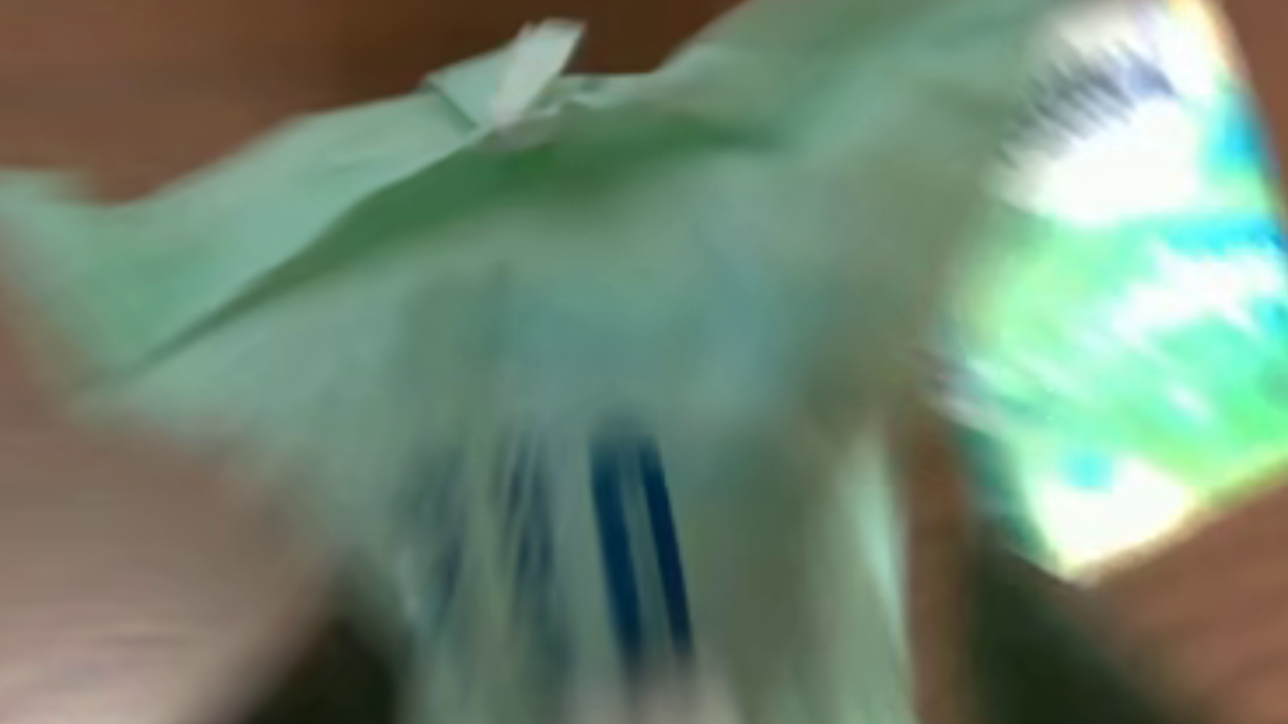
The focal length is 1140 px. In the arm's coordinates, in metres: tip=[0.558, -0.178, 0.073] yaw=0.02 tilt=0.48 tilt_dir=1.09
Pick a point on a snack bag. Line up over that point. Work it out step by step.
Snack bag: at (530, 309)
Spot straight below the gripper: (532, 450)
Error right in the image ≈ -0.002 m
Error up in the image ≈ 0.022 m
Image right, in the arm's axes = (cos(yaw), sin(yaw)) = (cos(0.02), sin(0.02)) = (1.000, 0.020)
Image up, in the arm's axes = (-sin(yaw), cos(yaw)) = (-0.020, 1.000)
Move = error right × image right + error up × image up = -0.002 × (1.000, 0.020) + 0.022 × (-0.020, 1.000) = (-0.002, 0.022) m
Target = tip + move = (0.558, -0.178) + (-0.002, 0.022) = (0.556, -0.156) m
Distance to move = √((-0.002)² + 0.022²) = 0.022 m
Lined up to begin with (within 0.02 m)? 0.022 ≥ 0.02, so no
